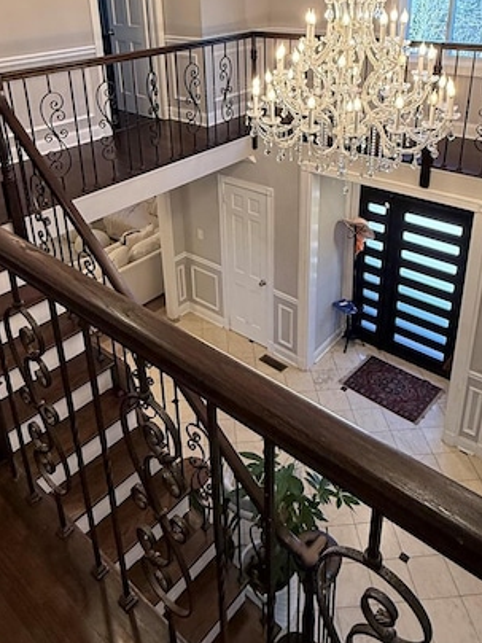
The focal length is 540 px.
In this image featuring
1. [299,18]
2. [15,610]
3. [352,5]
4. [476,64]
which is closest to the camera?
[15,610]

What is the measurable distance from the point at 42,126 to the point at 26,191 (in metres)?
1.80

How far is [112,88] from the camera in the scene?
5.21 m

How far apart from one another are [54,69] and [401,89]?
2.29m

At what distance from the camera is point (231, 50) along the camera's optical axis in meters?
5.26

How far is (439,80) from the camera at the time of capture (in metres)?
2.76

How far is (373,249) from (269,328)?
151 centimetres

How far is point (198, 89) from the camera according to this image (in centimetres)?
522

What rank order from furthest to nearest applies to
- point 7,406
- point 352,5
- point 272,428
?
point 7,406 > point 352,5 > point 272,428

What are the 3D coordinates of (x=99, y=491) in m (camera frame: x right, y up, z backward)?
(-0.76, -0.84, -3.20)

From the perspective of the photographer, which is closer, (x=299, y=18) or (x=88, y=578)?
(x=88, y=578)

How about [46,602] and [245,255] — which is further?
[245,255]

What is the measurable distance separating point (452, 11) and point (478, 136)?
3.75 feet

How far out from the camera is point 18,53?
4.32 m

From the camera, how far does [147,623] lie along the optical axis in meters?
1.51

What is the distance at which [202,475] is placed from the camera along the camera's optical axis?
80.2 inches

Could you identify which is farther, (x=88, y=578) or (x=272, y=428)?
(x=88, y=578)

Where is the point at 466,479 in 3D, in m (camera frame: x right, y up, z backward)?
(1.95, -1.26, -5.16)

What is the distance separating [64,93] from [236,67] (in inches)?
73.2

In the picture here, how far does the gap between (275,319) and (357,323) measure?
102 centimetres

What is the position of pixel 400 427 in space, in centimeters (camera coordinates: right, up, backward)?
(154, -92, -567)

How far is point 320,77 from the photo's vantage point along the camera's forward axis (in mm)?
2752

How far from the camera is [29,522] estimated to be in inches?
67.5
